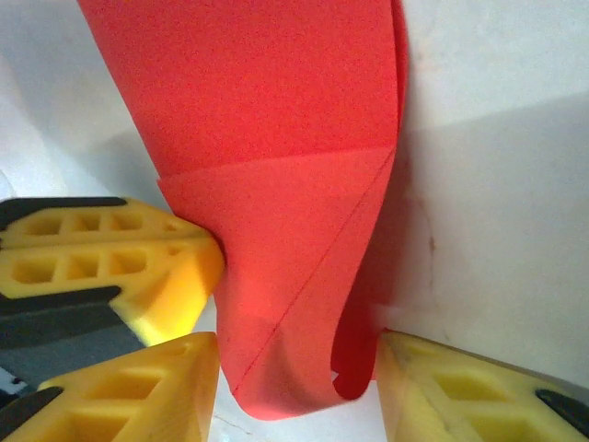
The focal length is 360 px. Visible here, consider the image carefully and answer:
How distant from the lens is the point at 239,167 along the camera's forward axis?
0.102 metres

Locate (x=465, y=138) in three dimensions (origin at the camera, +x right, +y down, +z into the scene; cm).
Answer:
(2.9, -1.4, 6.0)

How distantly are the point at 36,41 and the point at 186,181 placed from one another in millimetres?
107

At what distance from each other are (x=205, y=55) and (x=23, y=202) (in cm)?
8.2

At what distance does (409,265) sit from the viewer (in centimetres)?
7.9

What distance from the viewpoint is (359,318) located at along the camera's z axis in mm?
96

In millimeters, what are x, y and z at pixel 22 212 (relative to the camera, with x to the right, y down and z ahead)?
(-88, -3, 116)

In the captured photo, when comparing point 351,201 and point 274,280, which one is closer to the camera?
point 351,201

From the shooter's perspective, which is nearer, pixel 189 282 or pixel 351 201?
pixel 351 201

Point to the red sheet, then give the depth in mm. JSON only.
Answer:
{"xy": [276, 138], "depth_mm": 89}

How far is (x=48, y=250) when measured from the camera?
0.339 ft

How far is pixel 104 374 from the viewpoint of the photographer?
69 mm

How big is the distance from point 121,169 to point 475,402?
0.493 ft

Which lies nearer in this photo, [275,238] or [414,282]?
[414,282]

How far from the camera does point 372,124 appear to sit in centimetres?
7.0

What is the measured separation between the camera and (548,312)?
0.209 ft

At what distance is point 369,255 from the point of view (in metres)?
0.085
